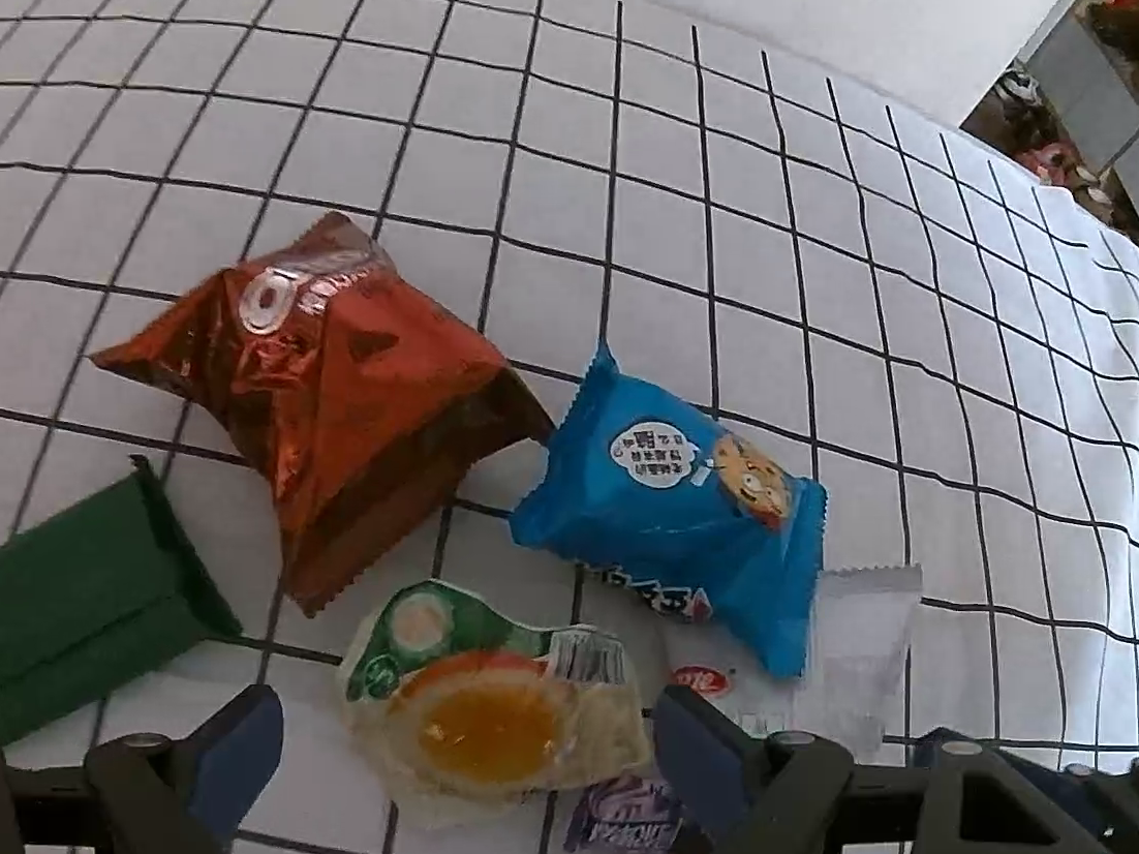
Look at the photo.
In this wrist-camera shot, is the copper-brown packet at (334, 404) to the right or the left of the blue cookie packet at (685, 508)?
left

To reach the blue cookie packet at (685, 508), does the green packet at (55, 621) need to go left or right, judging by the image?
right

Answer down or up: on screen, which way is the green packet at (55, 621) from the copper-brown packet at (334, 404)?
down

